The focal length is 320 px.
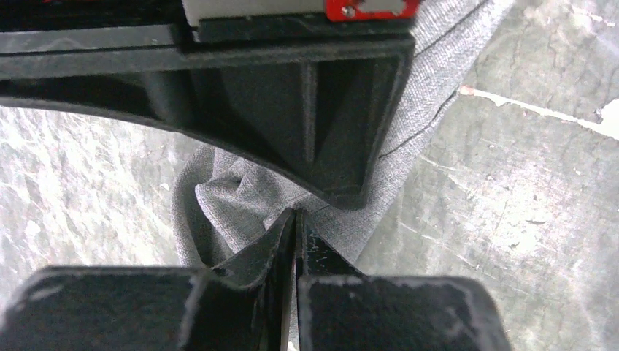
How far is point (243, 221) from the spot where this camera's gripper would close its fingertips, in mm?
26

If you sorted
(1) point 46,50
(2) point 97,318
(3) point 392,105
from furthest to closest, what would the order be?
1. (3) point 392,105
2. (1) point 46,50
3. (2) point 97,318

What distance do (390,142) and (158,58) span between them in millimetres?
97

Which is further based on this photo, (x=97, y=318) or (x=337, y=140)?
(x=337, y=140)

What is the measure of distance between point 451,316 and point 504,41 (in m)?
0.133

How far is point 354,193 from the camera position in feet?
0.401

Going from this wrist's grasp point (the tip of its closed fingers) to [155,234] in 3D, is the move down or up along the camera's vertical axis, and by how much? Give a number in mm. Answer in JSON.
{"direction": "down", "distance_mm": 19}

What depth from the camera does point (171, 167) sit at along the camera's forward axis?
0.618 feet

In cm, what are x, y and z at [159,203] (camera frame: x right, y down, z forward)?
(-9.3, 1.6, 19.6)

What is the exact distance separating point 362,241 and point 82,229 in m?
0.200

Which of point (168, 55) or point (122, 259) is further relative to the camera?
point (122, 259)

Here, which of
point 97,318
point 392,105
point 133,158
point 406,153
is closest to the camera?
point 97,318

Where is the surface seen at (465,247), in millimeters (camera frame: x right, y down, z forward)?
(72, 32, 144)

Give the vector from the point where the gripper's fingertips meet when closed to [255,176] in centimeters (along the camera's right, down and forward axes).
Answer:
(-2.0, -1.8, 0.2)

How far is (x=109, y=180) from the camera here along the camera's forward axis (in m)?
0.206

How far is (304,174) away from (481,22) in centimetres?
8.7

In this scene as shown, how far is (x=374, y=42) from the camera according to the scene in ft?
0.223

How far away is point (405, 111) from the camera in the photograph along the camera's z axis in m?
0.130

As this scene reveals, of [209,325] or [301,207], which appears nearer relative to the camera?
[209,325]

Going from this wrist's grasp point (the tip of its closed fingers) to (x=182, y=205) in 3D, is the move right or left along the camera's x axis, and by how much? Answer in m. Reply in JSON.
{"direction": "left", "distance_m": 0.059}

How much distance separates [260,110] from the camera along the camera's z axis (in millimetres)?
93

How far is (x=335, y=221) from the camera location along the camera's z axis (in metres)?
0.152

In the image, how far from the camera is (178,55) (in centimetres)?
6.6

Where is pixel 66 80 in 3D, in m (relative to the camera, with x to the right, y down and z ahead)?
(-0.060, -0.024, 0.076)

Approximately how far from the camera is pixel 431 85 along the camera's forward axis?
12.6 centimetres

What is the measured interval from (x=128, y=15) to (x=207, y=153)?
105 mm

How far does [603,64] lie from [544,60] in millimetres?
19
